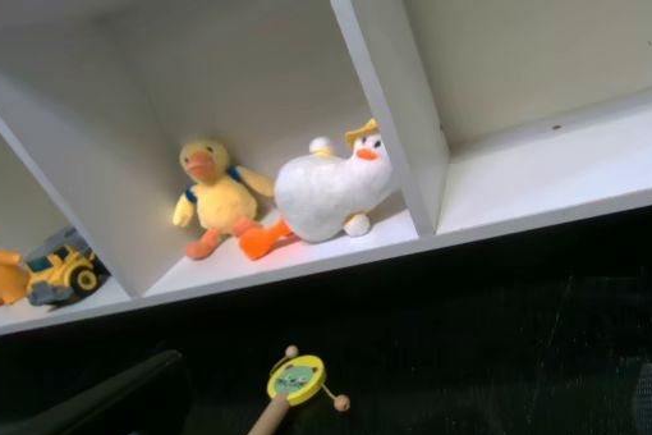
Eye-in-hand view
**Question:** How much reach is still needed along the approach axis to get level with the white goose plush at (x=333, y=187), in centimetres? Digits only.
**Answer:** 24.7

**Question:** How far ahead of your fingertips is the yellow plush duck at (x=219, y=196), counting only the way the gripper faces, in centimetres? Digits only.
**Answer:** 34.8

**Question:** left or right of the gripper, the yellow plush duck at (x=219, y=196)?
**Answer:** left

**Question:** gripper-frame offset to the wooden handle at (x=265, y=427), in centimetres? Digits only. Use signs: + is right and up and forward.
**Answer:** -9.6, -20.3, 13.2

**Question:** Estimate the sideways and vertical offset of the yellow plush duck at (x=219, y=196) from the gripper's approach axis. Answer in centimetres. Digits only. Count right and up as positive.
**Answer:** -19.4, -10.8

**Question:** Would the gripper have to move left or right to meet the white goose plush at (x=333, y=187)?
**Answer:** left

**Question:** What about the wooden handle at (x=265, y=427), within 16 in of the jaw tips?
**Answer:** Yes.

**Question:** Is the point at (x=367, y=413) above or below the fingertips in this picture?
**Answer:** Below.

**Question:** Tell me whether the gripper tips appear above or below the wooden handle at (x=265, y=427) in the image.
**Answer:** Above.

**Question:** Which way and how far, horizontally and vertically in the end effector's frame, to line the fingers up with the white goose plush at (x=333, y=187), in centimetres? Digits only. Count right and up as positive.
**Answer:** -5.1, -5.5

